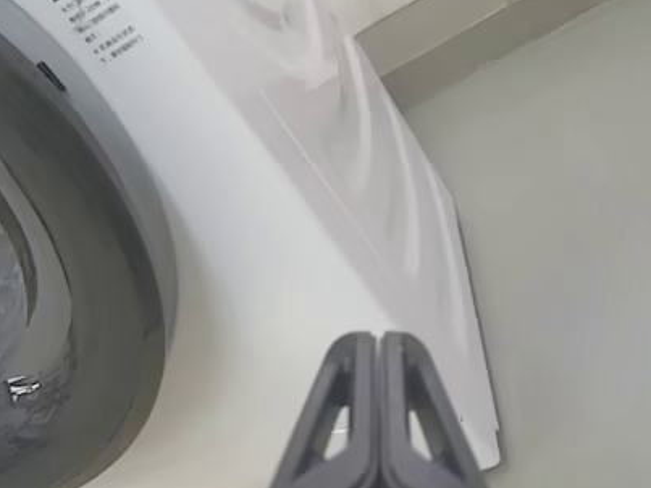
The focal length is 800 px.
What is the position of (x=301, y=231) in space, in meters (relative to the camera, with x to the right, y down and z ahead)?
(-0.017, -0.008, 0.510)

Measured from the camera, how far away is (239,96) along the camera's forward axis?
1.568 ft

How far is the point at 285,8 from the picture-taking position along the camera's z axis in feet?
2.213

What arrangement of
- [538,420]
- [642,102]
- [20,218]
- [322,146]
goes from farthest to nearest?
[642,102], [538,420], [322,146], [20,218]

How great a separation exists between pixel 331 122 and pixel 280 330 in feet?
0.589

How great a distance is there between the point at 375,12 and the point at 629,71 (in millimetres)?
533

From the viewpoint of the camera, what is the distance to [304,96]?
0.597 meters

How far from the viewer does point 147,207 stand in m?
0.472

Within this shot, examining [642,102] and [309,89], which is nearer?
[309,89]

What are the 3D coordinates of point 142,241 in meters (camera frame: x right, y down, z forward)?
(-0.106, -0.001, 0.461)

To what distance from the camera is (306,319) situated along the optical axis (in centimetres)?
55.1

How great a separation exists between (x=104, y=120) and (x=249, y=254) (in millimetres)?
127

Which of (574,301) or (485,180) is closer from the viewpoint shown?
(574,301)

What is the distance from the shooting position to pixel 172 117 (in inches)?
18.44

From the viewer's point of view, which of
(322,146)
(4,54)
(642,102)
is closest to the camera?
(4,54)

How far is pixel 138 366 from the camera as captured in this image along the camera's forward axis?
513 mm

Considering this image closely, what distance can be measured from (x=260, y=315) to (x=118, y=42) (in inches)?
7.99

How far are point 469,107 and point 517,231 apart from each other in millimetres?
350

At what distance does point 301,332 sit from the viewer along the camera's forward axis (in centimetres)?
55.9

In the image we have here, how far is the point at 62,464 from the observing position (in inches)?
22.75

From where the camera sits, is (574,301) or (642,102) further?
(642,102)

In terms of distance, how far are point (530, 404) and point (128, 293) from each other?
0.394 m

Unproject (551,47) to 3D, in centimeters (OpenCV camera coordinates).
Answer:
(33.6, -29.4, 119.5)
